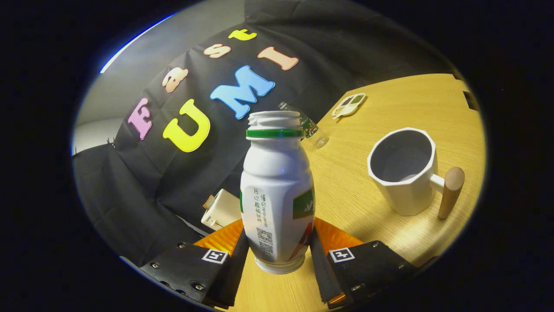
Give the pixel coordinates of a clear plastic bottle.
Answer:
(309, 128)

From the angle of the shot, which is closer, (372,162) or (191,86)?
(372,162)

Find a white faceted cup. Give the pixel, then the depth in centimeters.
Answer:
(402, 173), 15.6 centimeters

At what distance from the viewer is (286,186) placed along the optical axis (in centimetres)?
7.9

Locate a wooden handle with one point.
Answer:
(450, 190)

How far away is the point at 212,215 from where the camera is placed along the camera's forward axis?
1.293ft

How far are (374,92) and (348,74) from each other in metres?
0.51

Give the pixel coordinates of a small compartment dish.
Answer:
(349,105)

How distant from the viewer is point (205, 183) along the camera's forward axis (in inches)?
28.56

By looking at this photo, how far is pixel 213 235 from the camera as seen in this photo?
0.306ft

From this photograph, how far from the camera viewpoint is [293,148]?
0.08m

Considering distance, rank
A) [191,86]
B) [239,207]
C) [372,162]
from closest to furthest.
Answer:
[372,162] → [239,207] → [191,86]

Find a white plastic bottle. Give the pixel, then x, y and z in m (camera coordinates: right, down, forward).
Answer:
(277, 186), at (-0.002, 0.016, 0.078)

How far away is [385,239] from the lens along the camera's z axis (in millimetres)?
127

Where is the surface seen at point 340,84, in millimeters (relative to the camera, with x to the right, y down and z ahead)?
(430, -639, 813)

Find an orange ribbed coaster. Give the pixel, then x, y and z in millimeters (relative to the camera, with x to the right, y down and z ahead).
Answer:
[218,242], at (-48, 71, 84)

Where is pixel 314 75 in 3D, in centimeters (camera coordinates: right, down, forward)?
(23.3, -68.6, 78.9)

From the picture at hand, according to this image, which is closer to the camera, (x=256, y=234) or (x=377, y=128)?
(x=256, y=234)

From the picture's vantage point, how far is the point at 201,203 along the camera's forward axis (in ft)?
2.38

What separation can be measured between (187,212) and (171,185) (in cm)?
22.1

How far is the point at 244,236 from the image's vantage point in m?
0.10

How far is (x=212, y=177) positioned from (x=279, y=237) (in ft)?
2.47

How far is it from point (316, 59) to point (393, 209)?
113.4 cm
